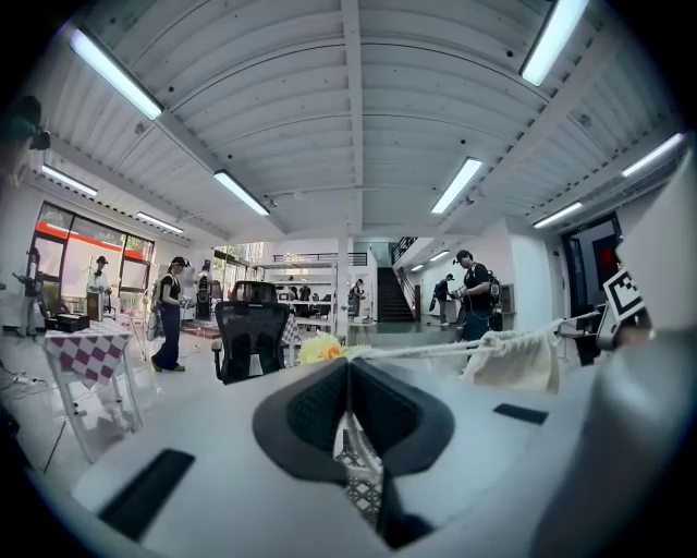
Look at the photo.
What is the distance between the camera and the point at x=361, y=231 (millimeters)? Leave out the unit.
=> 3844
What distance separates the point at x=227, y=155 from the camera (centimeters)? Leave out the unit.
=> 159.5
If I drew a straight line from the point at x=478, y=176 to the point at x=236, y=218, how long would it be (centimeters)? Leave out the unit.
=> 478.6
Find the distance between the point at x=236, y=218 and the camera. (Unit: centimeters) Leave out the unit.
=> 324.9
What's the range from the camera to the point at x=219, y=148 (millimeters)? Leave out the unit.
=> 1453
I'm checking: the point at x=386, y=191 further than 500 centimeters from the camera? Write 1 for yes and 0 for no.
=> 0
